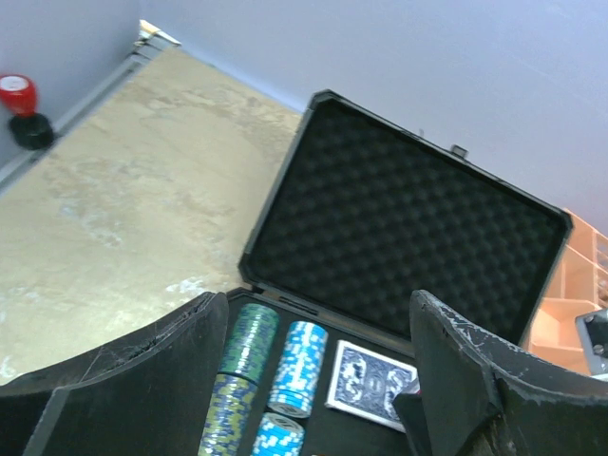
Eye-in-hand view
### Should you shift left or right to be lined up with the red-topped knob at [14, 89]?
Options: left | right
left

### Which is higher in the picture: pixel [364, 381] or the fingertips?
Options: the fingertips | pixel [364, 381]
the fingertips

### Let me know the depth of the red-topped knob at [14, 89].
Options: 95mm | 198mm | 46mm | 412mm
412mm

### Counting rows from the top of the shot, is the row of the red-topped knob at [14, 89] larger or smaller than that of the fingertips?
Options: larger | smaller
smaller

